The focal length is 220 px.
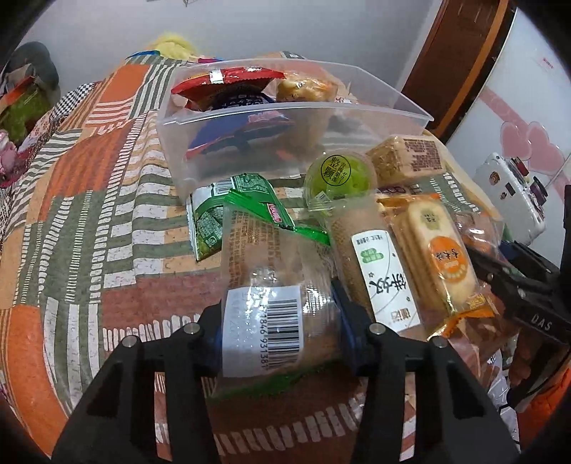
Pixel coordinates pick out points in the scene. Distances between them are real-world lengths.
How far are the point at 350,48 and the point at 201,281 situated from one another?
2.011 metres

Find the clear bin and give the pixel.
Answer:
[296, 111]

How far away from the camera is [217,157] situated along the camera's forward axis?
14.4 centimetres

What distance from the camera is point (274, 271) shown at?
93mm

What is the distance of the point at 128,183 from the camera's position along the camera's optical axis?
184 millimetres

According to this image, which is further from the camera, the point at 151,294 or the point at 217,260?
the point at 217,260

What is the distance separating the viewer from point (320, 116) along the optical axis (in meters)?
0.143

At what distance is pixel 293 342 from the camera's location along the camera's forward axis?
0.075 metres

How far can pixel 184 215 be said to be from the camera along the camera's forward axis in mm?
159

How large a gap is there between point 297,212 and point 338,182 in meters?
0.039

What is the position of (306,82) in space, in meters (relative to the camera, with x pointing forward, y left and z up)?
(0.158, -0.018, 0.129)

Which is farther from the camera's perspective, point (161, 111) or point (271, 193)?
point (271, 193)

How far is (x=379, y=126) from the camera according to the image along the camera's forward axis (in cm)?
16.7

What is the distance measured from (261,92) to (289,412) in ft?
0.786

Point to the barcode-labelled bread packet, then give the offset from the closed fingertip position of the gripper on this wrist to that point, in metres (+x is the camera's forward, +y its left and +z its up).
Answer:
(275, 286), offset (-0.042, 0.004, 0.012)

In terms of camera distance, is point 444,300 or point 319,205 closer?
point 444,300

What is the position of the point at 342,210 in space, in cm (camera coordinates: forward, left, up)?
(13.5, -3.6, 1.3)

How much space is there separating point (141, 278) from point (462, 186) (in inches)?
14.39

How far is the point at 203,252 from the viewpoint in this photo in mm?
136
